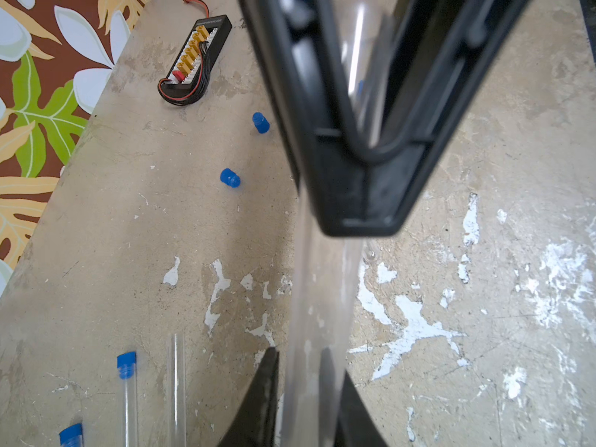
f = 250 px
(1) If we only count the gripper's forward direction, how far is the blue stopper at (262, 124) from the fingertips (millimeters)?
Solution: 251 millimeters
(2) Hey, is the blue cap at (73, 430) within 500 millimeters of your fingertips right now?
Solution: Yep
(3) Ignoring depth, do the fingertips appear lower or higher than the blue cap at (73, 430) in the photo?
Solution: Higher
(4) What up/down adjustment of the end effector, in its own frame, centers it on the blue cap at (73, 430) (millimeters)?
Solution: 195 millimeters down
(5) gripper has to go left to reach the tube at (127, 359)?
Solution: Yep
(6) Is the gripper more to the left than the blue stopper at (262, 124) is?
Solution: Nope
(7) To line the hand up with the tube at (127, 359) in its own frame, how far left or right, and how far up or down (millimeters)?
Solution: 172 millimeters left; 141 millimeters down
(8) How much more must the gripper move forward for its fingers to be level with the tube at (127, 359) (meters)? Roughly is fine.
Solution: 0.10 meters
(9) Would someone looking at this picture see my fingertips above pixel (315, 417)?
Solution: Yep
